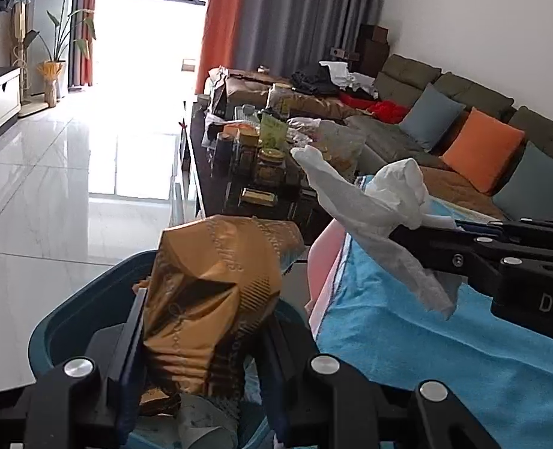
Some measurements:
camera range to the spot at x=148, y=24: 320.2 cm
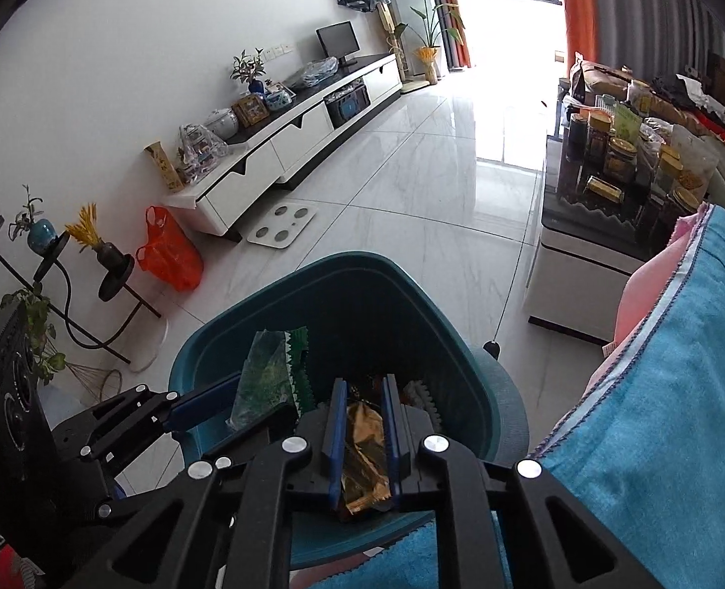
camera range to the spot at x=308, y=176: 161.8 cm
